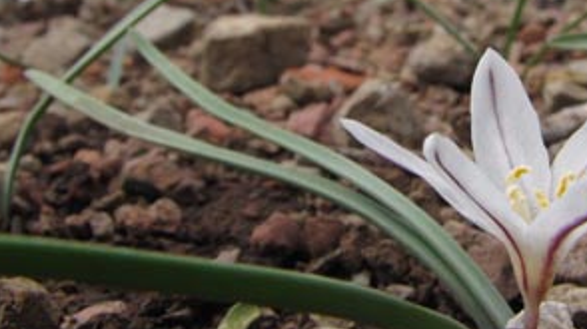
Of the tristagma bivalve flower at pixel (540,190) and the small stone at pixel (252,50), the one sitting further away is the small stone.
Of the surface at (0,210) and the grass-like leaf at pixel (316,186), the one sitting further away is the surface at (0,210).
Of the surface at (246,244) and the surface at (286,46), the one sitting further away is the surface at (286,46).
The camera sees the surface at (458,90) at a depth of 32 centimeters.
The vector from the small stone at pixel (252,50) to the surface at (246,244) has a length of 10 centimeters.
